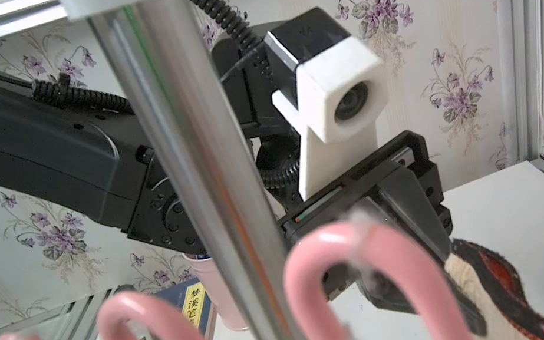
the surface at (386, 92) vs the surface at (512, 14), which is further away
the surface at (512, 14)
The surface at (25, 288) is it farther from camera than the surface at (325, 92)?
yes
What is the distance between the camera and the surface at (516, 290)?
around 5.3 inches
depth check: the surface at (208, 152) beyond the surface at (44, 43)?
no
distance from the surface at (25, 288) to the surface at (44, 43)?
around 14.6 inches
